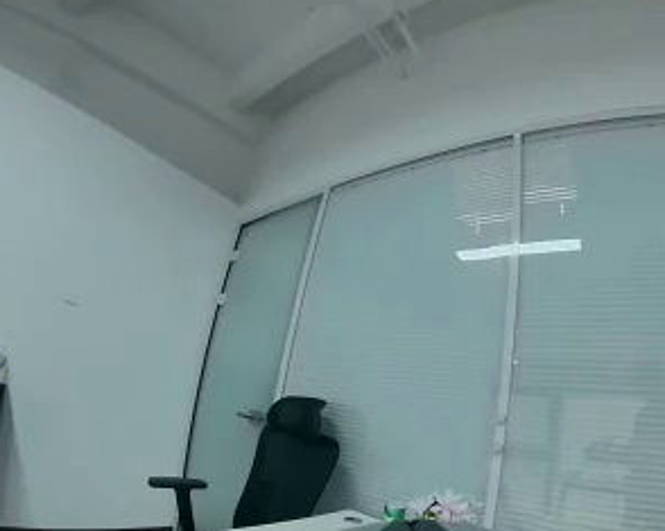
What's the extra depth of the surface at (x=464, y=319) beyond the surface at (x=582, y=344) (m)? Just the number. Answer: 0.32
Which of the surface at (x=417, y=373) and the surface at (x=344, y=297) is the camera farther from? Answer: surface at (x=344, y=297)
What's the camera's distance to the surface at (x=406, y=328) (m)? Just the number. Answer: 1.34
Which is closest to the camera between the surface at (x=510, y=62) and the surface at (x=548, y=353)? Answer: surface at (x=548, y=353)
